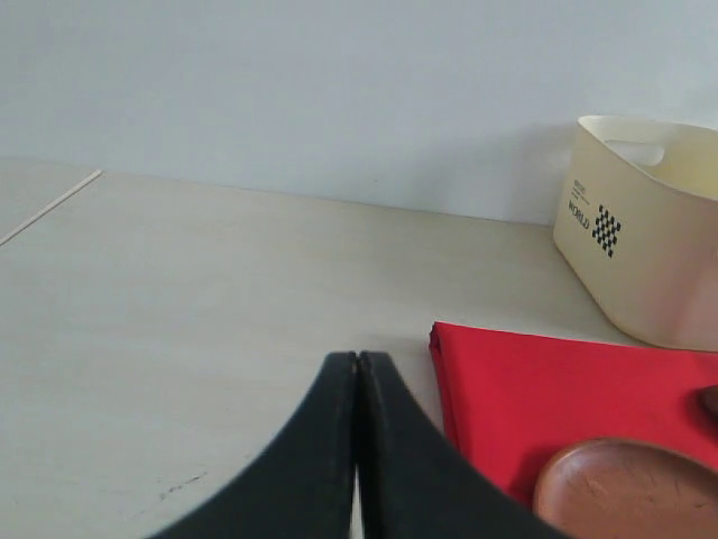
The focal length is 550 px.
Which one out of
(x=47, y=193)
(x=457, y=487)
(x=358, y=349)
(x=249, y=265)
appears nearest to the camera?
(x=457, y=487)

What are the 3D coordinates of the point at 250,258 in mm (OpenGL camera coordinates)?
(-99, -13, -515)

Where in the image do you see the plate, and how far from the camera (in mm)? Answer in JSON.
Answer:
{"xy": [629, 494], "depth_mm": 305}

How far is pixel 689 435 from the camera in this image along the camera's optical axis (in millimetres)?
353

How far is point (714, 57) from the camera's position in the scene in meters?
0.556

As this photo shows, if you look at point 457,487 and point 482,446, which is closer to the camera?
point 457,487

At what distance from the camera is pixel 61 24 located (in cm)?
57.9

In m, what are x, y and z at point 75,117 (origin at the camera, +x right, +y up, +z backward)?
(-0.318, 0.144, -0.630)

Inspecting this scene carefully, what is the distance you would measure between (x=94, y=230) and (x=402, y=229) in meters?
0.309

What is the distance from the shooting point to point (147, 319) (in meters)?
0.419

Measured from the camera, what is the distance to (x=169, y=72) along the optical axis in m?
0.596

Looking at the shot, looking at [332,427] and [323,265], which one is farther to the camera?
[323,265]

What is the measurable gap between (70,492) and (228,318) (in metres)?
0.167

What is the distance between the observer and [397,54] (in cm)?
57.3

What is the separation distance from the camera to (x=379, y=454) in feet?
0.258

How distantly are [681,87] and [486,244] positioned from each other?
0.253 meters

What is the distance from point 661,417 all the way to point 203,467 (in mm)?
289

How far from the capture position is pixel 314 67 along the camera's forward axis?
58.4 cm
